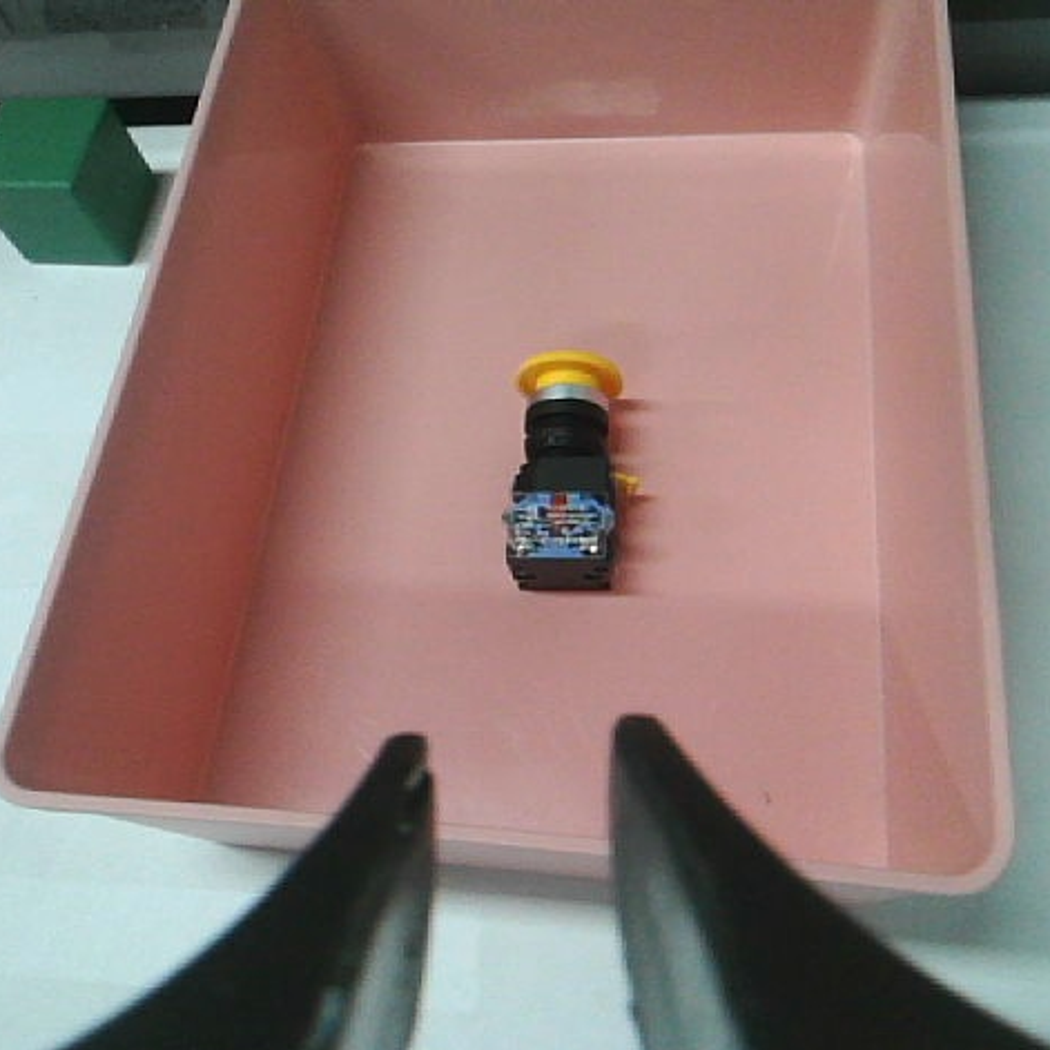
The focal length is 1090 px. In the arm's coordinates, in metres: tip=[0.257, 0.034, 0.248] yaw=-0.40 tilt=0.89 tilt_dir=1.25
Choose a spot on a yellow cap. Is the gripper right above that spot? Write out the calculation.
Yellow cap: at (560, 366)
Spot straight below the gripper: (628, 1022)
Error right in the picture ≈ -0.007 m
Error up in the picture ≈ 0.199 m
Picture right, in the arm's axes = (cos(yaw), sin(yaw)) = (cos(-0.40), sin(-0.40)) = (0.921, -0.389)
Picture up, in the arm's axes = (-sin(yaw), cos(yaw)) = (0.389, 0.921)
Move = error right × picture right + error up × picture up = -0.007 × (0.921, -0.389) + 0.199 × (0.389, 0.921) = (0.071, 0.186) m
Target = tip + move = (0.257, 0.034) + (0.071, 0.186) = (0.328, 0.220) m
Length of the move = √(0.071² + 0.186²) = 0.199 m
Lined up (within 0.02 m)? 0.199 ≥ 0.02, so no
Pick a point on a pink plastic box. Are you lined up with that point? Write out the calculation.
Pink plastic box: at (433, 190)
Spot straight below the gripper: (628, 1022)
Error right in the picture ≈ -0.059 m
Error up in the picture ≈ 0.320 m
Picture right, in the arm's axes = (cos(yaw), sin(yaw)) = (cos(-0.40), sin(-0.40)) = (0.921, -0.389)
Picture up, in the arm's axes = (-sin(yaw), cos(yaw)) = (0.389, 0.921)
Move = error right × picture right + error up × picture up = -0.059 × (0.921, -0.389) + 0.320 × (0.389, 0.921) = (0.070, 0.318) m
Target = tip + move = (0.257, 0.034) + (0.070, 0.318) = (0.327, 0.352) m
Length of the move = √(0.070² + 0.318²) = 0.326 m
Lined up (within 0.02 m)? 0.326 ≥ 0.02, so no
